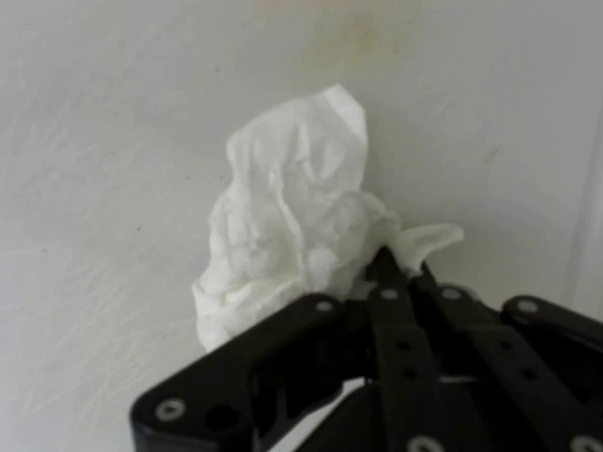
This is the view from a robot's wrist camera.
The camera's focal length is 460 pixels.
depth from camera for the yellowish stain seen at [363, 37]
Give it in meters.
approx. 0.140 meters
please estimate depth for the surface at [269, 71]
Give it in meters.
approx. 0.139 meters
Give the depth of the crumpled paper towel seen at [285, 213] relative to the camera. Give it in meters.
approx. 0.148 meters
So is the white board seen at [90, 144] further from the camera than 0.06 meters, would you say?
yes
